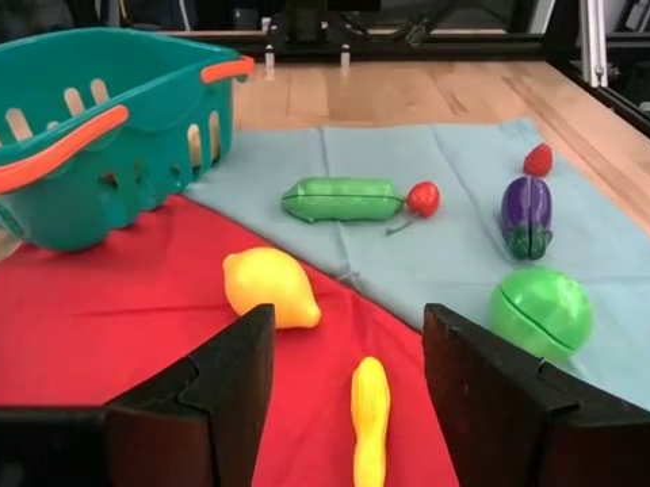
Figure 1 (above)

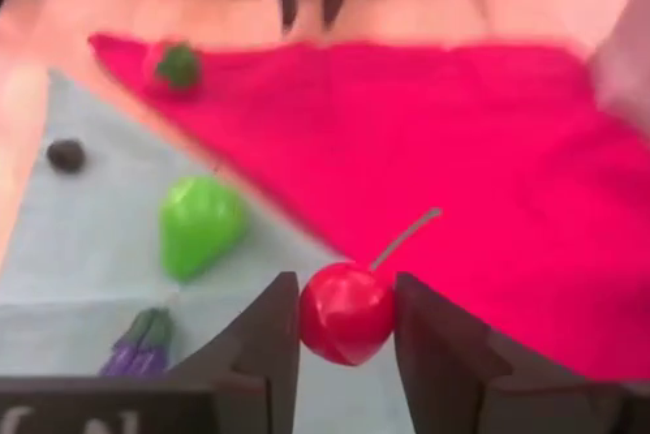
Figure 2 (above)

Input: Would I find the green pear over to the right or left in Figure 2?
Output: Left
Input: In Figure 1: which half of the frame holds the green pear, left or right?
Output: Right
